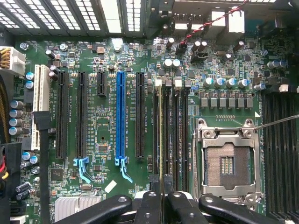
The socket at (229, 161) has a depth from the camera of 20.1 cm.
From the lens, point (79, 44) is about 20.3 cm away.
The picture puts the green motherboard at (108, 135) at a depth of 19.8 cm.
The socket at (229, 161) lies at a distance from point (46, 51) of about 22.7 cm.
Point (42, 165) is at a depth of 18.2 cm.
